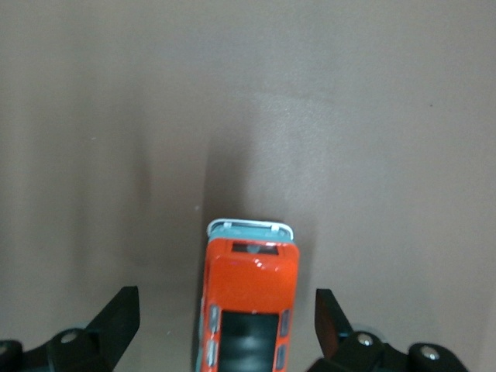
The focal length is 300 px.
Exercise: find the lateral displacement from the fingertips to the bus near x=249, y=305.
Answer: Right 0.011 m.
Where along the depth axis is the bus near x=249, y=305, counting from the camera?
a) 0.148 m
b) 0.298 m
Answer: a
